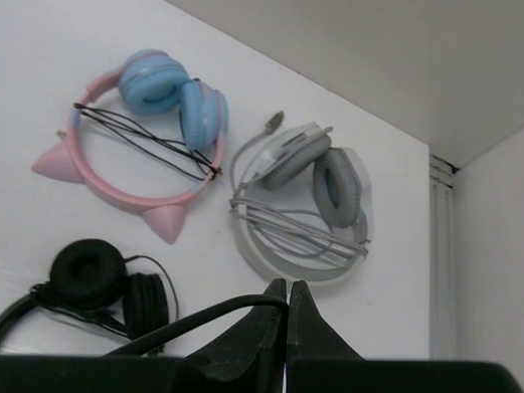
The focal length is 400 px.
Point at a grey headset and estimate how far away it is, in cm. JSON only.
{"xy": [281, 245], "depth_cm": 53.3}
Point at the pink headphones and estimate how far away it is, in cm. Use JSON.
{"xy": [153, 84], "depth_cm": 46.6}
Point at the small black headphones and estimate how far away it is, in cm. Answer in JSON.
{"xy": [91, 278], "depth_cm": 37.2}
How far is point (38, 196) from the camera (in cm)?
42.1
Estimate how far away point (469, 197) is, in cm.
78.0
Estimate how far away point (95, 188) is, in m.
0.44
